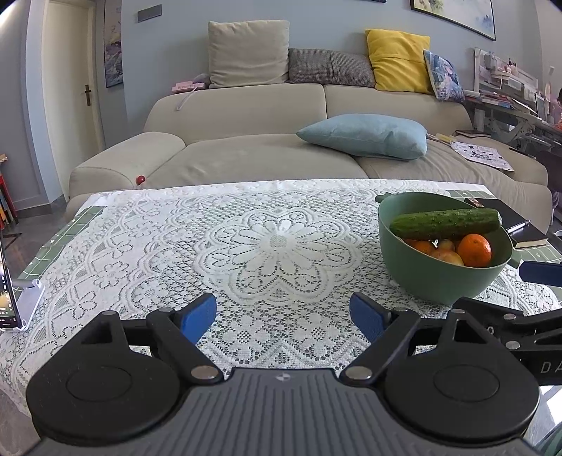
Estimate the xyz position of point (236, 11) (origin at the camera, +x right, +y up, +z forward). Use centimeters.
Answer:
(-26.7, 129.6, 108.8)

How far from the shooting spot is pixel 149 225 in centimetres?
47.6

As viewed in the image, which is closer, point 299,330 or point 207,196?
point 299,330

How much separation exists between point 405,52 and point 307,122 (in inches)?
30.62

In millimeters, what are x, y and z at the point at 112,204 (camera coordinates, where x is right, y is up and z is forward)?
(-443, 78, 580)

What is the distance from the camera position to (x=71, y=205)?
0.684 metres

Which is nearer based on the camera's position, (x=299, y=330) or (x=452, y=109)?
(x=299, y=330)

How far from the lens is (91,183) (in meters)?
0.722

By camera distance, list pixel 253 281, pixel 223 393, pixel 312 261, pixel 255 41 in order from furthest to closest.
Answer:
1. pixel 255 41
2. pixel 312 261
3. pixel 253 281
4. pixel 223 393

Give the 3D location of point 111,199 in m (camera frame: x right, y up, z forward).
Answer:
(-0.467, 0.095, 0.605)

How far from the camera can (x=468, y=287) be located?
0.227m

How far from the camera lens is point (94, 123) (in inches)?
85.51

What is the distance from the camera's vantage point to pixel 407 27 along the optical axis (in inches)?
44.18

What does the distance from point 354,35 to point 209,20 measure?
2.818 ft

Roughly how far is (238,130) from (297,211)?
0.927 metres

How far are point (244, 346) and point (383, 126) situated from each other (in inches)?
31.82

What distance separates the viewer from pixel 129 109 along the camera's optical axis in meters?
1.352

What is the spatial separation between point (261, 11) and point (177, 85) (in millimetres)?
661

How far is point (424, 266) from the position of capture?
24.1 cm

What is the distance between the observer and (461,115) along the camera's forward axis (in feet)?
4.050

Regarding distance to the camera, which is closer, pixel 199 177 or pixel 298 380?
pixel 298 380

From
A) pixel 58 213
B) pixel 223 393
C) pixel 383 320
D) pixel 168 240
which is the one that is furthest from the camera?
pixel 58 213

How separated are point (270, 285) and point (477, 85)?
6.659 ft
